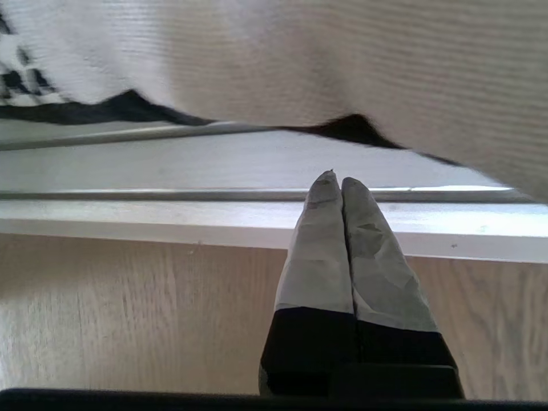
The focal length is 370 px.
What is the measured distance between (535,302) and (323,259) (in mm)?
192

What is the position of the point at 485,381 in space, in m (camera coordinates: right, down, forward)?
(0.134, 0.111, 0.223)

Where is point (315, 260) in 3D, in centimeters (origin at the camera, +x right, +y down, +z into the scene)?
(1.0, 1.3, 8.6)

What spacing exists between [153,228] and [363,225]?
0.188m

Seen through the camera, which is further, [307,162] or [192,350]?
[192,350]

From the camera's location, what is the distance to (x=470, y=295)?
0.727 feet

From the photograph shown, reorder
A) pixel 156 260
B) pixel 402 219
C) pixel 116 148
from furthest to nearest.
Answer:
pixel 156 260, pixel 116 148, pixel 402 219

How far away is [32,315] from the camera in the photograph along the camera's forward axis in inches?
16.84

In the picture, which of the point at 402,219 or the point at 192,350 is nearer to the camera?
the point at 402,219

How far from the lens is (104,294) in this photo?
1.223ft

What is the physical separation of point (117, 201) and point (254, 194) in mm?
105

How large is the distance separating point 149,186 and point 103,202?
4.4 cm

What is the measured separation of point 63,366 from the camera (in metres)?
0.410

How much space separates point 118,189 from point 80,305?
0.657 ft

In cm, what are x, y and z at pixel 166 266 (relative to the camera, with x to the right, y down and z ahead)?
(-9.3, 5.3, 33.3)

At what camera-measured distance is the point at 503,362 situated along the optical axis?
21.7 centimetres

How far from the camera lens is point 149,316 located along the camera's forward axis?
348 mm

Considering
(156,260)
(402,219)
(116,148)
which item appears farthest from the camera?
(156,260)

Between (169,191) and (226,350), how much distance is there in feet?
0.497

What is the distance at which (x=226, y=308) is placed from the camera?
307 millimetres

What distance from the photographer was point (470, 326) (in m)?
0.224

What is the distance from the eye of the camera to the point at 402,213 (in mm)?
177

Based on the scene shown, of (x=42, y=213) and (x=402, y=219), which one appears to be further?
(x=42, y=213)
